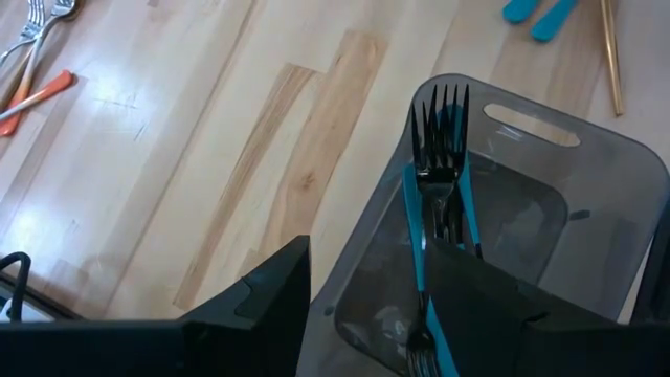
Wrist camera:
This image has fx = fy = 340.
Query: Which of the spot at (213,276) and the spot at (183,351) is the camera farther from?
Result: The spot at (213,276).
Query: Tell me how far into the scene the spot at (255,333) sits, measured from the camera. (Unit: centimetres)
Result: 5.5 cm.
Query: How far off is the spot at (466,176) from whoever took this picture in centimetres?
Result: 22.5 cm.
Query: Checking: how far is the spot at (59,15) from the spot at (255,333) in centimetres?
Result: 47.7 cm.
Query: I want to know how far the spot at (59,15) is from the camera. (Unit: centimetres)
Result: 36.6 cm.
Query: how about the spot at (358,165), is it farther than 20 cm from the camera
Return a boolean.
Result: True
